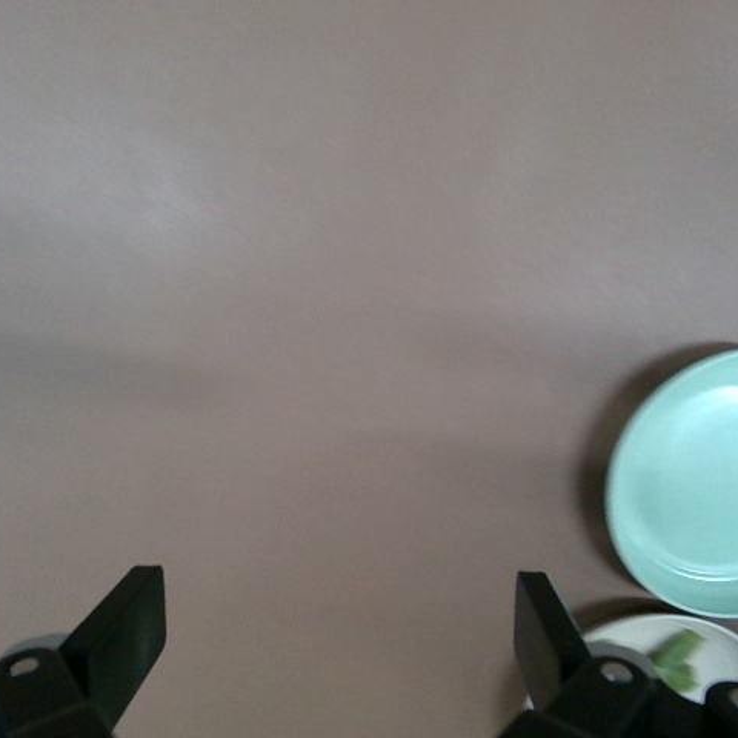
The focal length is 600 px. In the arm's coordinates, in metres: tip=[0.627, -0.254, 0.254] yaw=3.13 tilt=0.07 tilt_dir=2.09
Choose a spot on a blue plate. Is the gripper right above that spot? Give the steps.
Blue plate: pixel (737, 480)
Spot straight below the gripper: (350, 410)
Offset right in the picture ≈ 0.275 m
Offset up in the picture ≈ -0.057 m
Picture right, in the arm's axes = (cos(yaw), sin(yaw)) = (cos(3.13), sin(3.13)) = (-1.000, 0.012)
Picture up, in the arm's axes = (-sin(yaw), cos(yaw)) = (-0.012, -1.000)
Move = offset right × picture right + offset up × picture up = 0.275 × (-1.000, 0.012) + (-0.057) × (-0.012, -1.000) = (-0.274, 0.060) m
Goal = tip + move = (0.627, -0.254) + (-0.274, 0.060) = (0.353, -0.194) m
Distance to move = √((-0.274)² + 0.060²) = 0.280 m
Lined up (within 0.02 m)? 0.280 ≥ 0.02, so no
